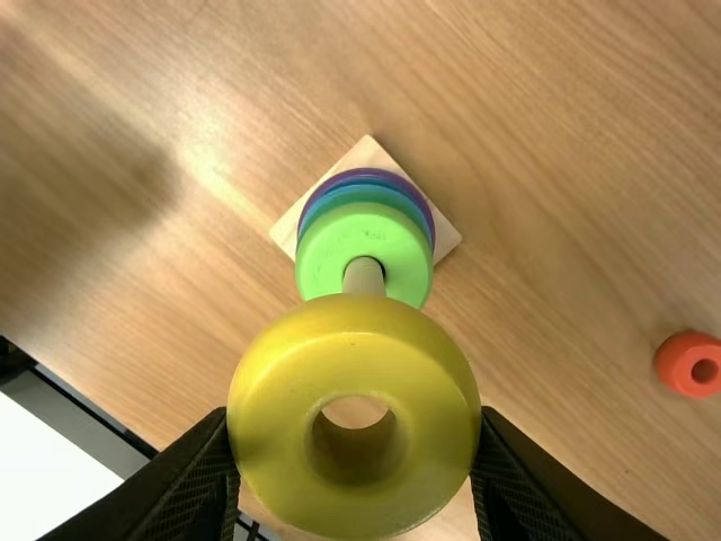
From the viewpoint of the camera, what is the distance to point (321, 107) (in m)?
0.263

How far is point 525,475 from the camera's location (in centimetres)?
6.6

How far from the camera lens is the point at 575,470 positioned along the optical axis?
0.318 metres

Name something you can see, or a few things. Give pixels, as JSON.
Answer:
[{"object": "orange ring", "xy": [676, 363]}, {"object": "yellow ring", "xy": [350, 365]}]

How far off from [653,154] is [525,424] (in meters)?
0.196

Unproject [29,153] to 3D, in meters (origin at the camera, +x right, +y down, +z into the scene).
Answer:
(-0.203, -0.074, 0.271)

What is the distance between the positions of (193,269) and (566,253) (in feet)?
0.796

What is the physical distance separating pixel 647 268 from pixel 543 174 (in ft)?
0.312

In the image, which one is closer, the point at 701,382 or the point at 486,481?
the point at 486,481

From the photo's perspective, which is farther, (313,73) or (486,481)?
(313,73)

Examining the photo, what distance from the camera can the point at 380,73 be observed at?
25.8cm

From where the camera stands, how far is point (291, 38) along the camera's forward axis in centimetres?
25.4

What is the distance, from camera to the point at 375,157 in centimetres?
25.0

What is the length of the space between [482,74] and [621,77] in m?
0.082

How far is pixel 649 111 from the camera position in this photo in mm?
260

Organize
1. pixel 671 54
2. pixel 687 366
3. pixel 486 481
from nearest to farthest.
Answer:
1. pixel 486 481
2. pixel 671 54
3. pixel 687 366

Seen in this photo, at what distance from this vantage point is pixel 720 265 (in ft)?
0.923

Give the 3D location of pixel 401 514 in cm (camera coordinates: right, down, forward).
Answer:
(0.9, 4.6, 8.3)
